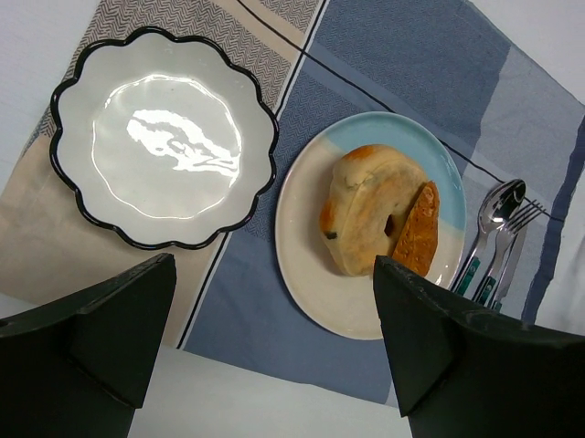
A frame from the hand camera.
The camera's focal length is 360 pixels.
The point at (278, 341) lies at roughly 31.1 cm from the camera.
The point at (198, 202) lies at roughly 26.9 cm from the camera.
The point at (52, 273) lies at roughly 24.3 cm from the camera.
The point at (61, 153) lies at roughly 21.0 cm from the camera.
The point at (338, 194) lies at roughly 26.7 cm from the camera.
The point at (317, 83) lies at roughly 30.6 cm from the camera.
